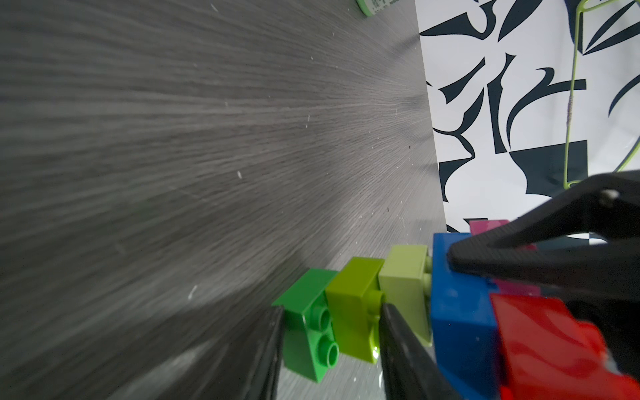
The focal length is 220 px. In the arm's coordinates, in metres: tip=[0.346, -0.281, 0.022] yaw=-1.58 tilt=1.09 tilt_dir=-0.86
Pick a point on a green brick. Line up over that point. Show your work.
Green brick: at (304, 332)
Spot straight below the gripper: (324, 319)
Offset right in the picture ≈ -0.017 m
Offset up in the picture ≈ 0.001 m
Picture right, in the arm's axes = (cos(yaw), sin(yaw)) = (cos(-1.58), sin(-1.58)) = (-0.009, -1.000)
Picture up, in the arm's axes = (-sin(yaw), cos(yaw)) = (1.000, -0.009)
Move = offset right · picture right + offset up · picture up = -0.017 · (-0.009, -1.000) + 0.001 · (1.000, -0.009) = (0.001, 0.017) m
New position = tip + move = (0.346, -0.281) + (0.001, 0.017) = (0.347, -0.264) m
Length of the move = √(0.001² + 0.017²) = 0.017 m
Already lined up (within 0.02 m)? 0.017 < 0.02, so yes
